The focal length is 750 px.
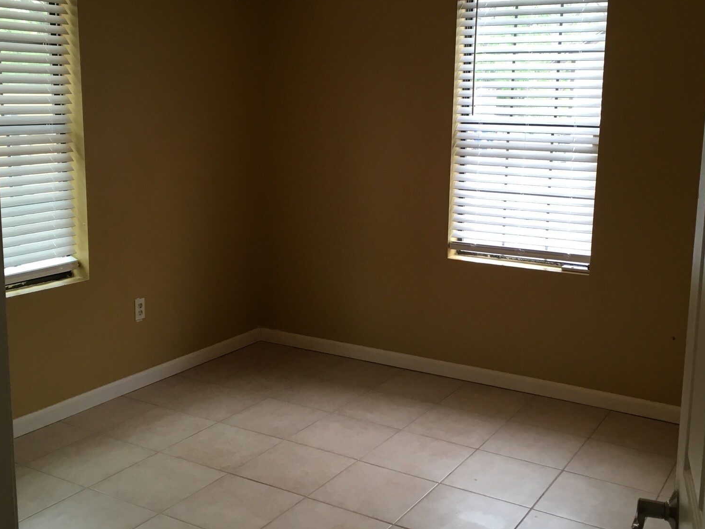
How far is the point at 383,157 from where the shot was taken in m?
4.28

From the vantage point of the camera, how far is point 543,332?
3.99 meters

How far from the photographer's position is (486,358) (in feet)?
13.7

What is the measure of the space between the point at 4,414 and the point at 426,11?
12.1 ft

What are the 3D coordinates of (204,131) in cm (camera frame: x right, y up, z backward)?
(-85, 77, -429)

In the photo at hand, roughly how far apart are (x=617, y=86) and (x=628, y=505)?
1933 millimetres

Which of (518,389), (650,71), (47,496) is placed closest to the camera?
(47,496)

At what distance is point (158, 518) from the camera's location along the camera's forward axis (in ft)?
9.25

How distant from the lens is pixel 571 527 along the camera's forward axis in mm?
2775

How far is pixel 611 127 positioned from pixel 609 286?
31.5 inches

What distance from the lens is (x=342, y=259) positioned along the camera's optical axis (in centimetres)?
456

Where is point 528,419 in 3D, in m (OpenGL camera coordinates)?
(0.88, -0.78, -3.74)

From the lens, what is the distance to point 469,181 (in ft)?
13.4

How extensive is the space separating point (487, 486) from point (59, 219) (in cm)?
232

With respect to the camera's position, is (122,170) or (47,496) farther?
(122,170)

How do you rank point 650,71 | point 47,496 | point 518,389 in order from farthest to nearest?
point 518,389 → point 650,71 → point 47,496

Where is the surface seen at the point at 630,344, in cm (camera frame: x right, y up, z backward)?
(141, -41, -377)

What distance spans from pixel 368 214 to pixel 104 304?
1.56 meters

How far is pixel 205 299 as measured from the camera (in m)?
4.49

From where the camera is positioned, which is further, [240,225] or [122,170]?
[240,225]

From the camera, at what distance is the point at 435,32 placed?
399 cm

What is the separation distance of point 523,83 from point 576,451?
1.84 meters

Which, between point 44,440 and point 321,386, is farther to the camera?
point 321,386
